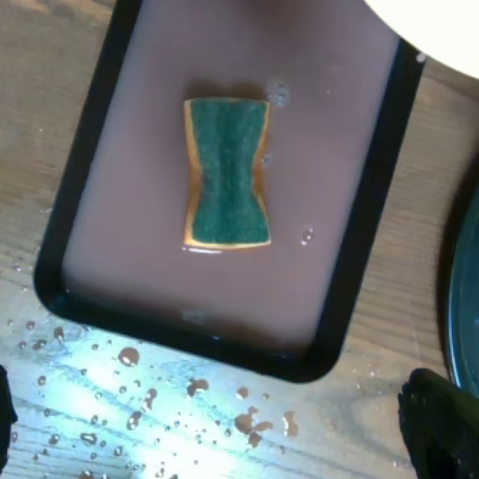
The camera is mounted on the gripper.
I'm aiming for the black tray at x=300, y=369: left or right from here?
Answer:
right
Quick check: fingertips to the black tray at x=300, y=369, along the approach axis, how far?
Answer:
169 mm
Give me the fingertip distance to the green sponge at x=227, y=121.
Answer:
213 mm
